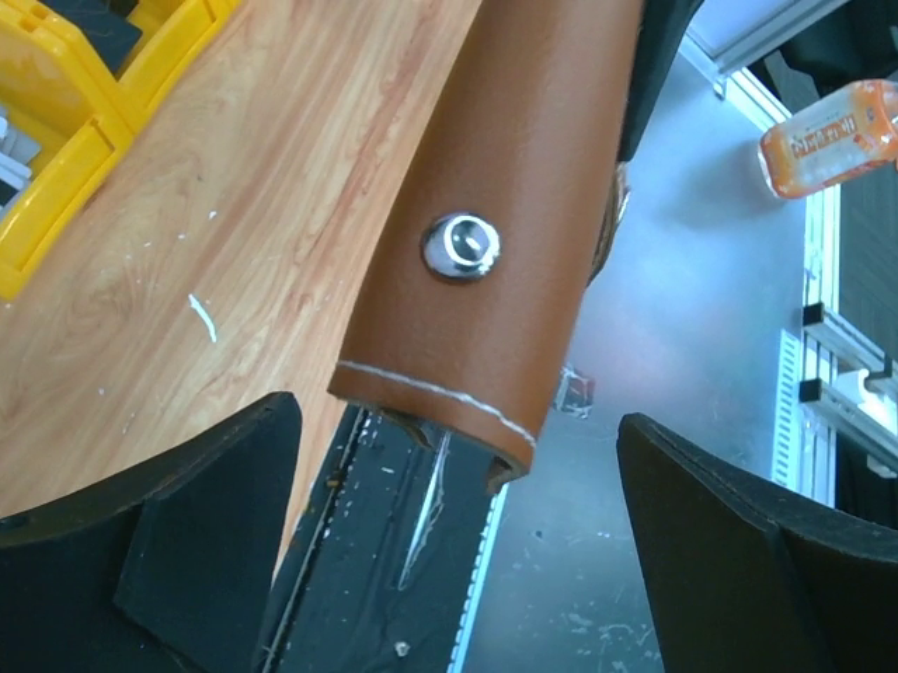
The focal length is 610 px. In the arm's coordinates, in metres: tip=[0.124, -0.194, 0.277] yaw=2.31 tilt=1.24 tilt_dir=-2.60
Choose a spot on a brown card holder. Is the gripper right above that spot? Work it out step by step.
Brown card holder: at (452, 354)
Spot straight below the gripper: (237, 484)
Offset right in the picture ~ -0.027 m (as if seen from straight overhead; perspective puts the point's pixel right of the landing spot)
Offset up in the picture ~ 0.000 m
Picture right, in the arm's axes = (cos(yaw), sin(yaw)) = (cos(2.31), sin(2.31)) = (-0.674, 0.739)
Picture up, in the arm's axes = (-sin(yaw), cos(yaw)) = (-0.739, -0.674)
Move = offset right * picture right + offset up * picture up = -0.027 * (-0.674, 0.739) + 0.000 * (-0.739, -0.674) = (0.018, -0.020) m
New position = tip + move = (0.124, -0.194) + (0.018, -0.020) = (0.142, -0.214) m
Distance to move = sqrt(0.018**2 + (-0.020)**2) = 0.027 m
Lined up (within 0.02 m)? 0.027 >= 0.02, so no
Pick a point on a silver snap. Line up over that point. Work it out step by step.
Silver snap: at (460, 246)
Spot straight below the gripper: (237, 484)
Offset right in the picture ~ -0.028 m (as if seen from straight overhead; perspective puts the point's pixel right of the landing spot)
Offset up in the picture ~ 0.018 m
Picture right, in the arm's axes = (cos(yaw), sin(yaw)) = (cos(2.31), sin(2.31)) = (-0.674, 0.739)
Picture up, in the arm's axes = (-sin(yaw), cos(yaw)) = (-0.739, -0.674)
Move = offset right * picture right + offset up * picture up = -0.028 * (-0.674, 0.739) + 0.018 * (-0.739, -0.674) = (0.006, -0.033) m
New position = tip + move = (0.124, -0.194) + (0.006, -0.033) = (0.130, -0.227) m
Distance to move = sqrt(0.006**2 + (-0.033)**2) = 0.034 m
Lined up to begin with (within 0.02 m)? 0.034 >= 0.02, so no
